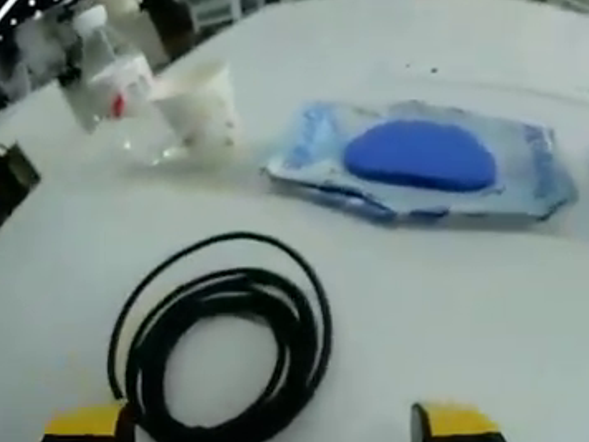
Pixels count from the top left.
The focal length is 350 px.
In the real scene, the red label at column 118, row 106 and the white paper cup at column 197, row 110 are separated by 91 millimetres, point to point.
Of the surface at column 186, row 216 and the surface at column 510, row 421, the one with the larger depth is the surface at column 186, row 216.
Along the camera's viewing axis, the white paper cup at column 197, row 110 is 258 millimetres out.
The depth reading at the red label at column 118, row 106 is 283 millimetres.
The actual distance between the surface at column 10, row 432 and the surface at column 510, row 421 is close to 302 millimetres.
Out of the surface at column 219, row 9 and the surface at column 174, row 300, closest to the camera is the surface at column 174, row 300.
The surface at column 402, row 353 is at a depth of 149 millimetres.
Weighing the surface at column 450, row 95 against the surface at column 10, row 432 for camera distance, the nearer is the surface at column 10, row 432.
